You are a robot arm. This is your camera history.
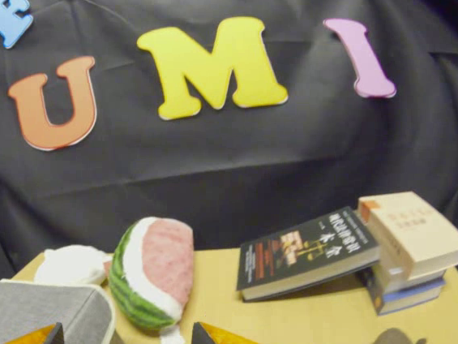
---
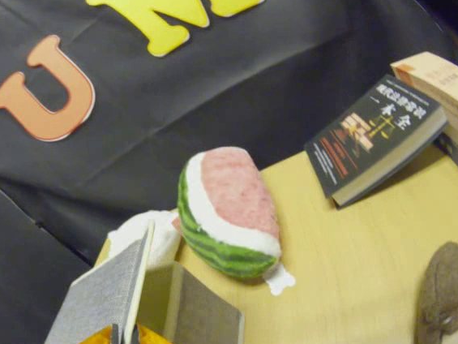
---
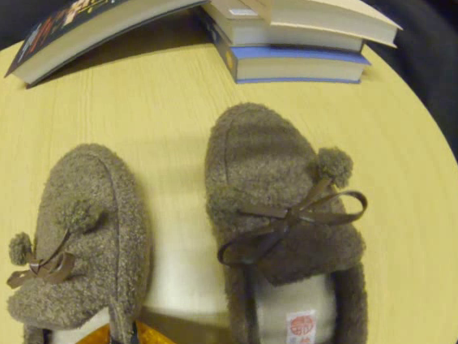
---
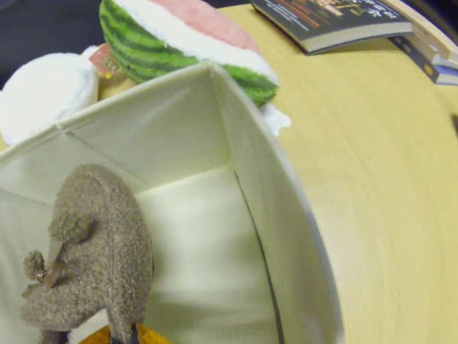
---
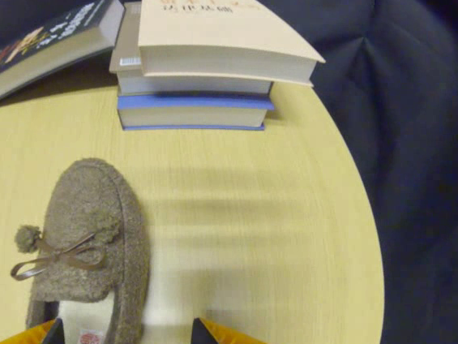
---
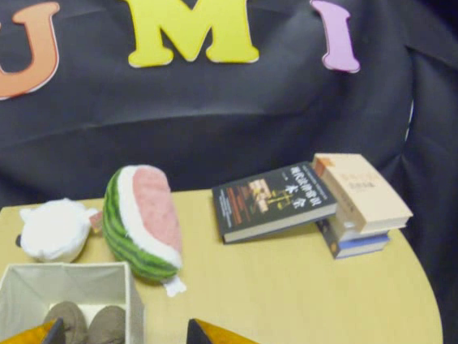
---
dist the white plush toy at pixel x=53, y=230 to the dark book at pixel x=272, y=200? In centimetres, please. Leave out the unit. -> 48.2
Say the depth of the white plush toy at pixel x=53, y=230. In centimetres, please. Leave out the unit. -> 41.5
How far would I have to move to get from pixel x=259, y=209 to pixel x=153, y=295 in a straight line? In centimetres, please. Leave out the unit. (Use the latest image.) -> 30.6
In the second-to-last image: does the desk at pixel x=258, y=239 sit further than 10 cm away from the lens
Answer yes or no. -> yes
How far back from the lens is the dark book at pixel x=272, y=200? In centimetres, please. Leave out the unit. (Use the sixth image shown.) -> 59.5
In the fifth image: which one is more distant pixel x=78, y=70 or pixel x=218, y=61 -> pixel x=78, y=70
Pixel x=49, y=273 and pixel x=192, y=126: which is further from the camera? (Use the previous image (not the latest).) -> pixel x=192, y=126
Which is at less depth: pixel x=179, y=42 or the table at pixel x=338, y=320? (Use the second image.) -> table at pixel x=338, y=320
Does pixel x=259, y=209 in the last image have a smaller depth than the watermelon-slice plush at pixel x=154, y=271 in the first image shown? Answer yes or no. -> no
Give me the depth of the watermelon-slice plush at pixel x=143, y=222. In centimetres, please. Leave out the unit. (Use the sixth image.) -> 43.1
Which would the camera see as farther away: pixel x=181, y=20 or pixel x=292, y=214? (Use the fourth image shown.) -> pixel x=181, y=20
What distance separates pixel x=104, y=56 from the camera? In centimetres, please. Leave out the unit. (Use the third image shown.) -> 29.2
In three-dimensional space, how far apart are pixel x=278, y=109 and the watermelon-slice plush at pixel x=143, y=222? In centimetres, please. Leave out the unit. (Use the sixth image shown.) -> 57.0
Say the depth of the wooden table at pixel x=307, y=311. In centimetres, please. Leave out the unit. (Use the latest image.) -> 41.9
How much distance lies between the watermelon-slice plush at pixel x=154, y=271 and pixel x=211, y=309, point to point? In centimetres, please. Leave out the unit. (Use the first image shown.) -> 14.4
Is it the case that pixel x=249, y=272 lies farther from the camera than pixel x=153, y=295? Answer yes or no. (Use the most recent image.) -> yes
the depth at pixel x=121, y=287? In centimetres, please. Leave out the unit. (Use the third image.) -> 11.4
